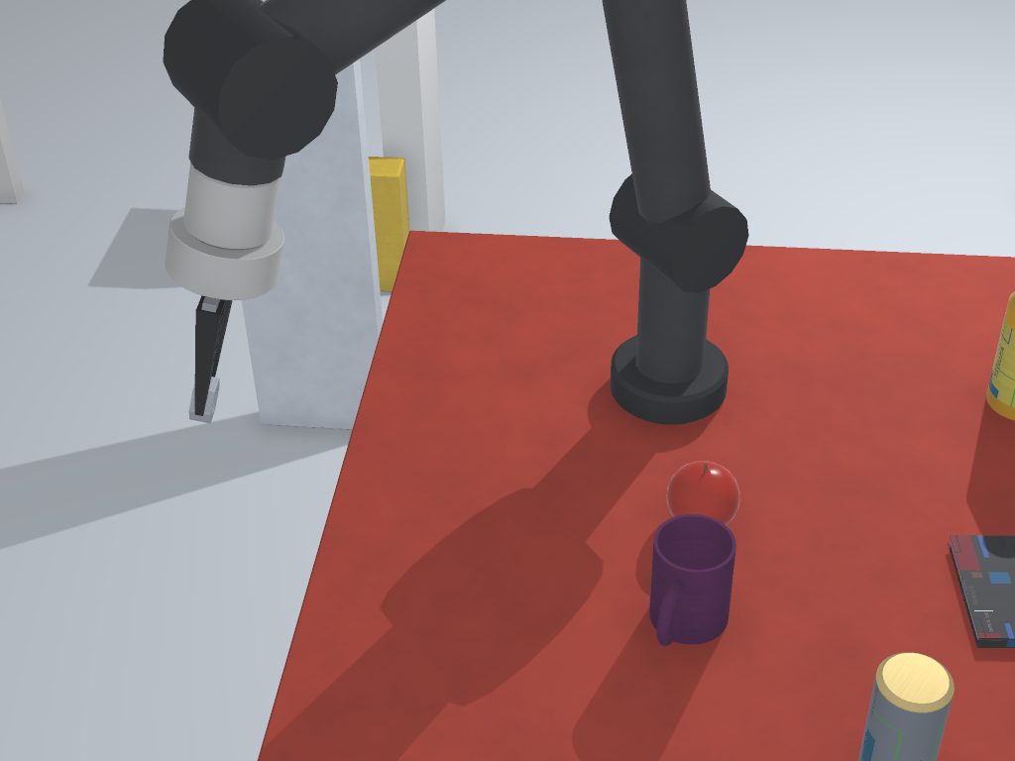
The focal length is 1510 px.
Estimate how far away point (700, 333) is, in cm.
143.3
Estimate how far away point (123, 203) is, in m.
2.969
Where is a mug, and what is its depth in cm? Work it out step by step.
Pixel: (690, 592)
Opposite edges: (688, 643), (696, 514)
Size in pixels = sqrt((696 - 688)^2 + (643 - 514)^2) = 129 px
Real size: about 10.5 cm
Distance = focal length * real size / size in pixels = 1510 * 10.5 / 129 = 122.9 cm
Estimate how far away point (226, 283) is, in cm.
108.8
